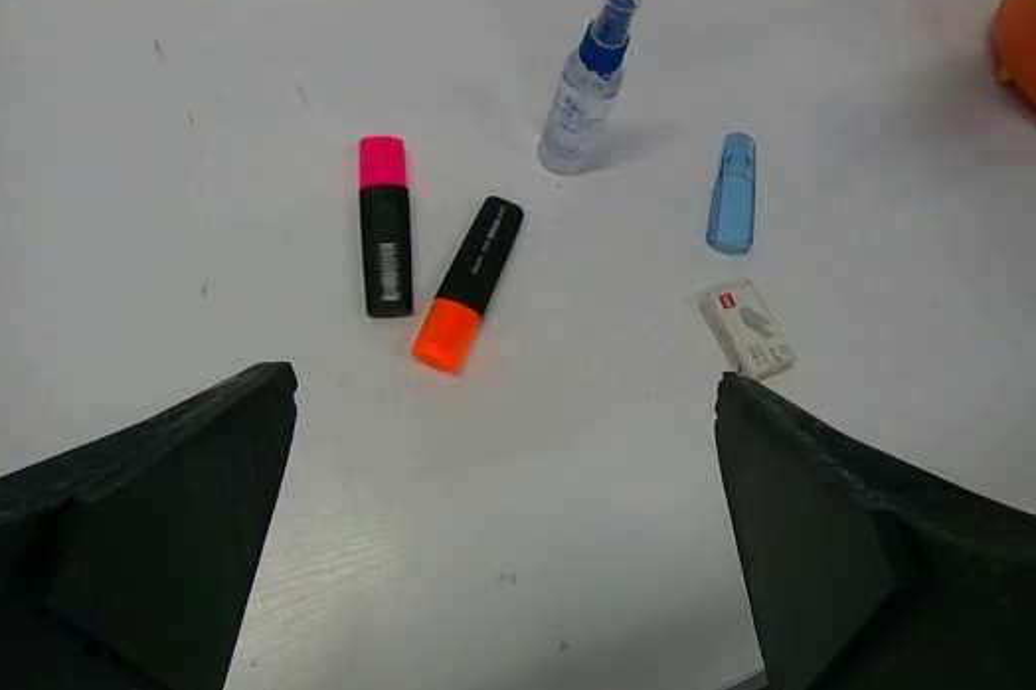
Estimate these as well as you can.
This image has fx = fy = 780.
The real-world width of the pink-capped highlighter is close to 2.6 cm.
The distance from the pink-capped highlighter at pixel (384, 169) to the blue marker at pixel (732, 218) is 20.4 cm.
The range from the camera to the blue marker at pixel (732, 218) is 46.1 cm.
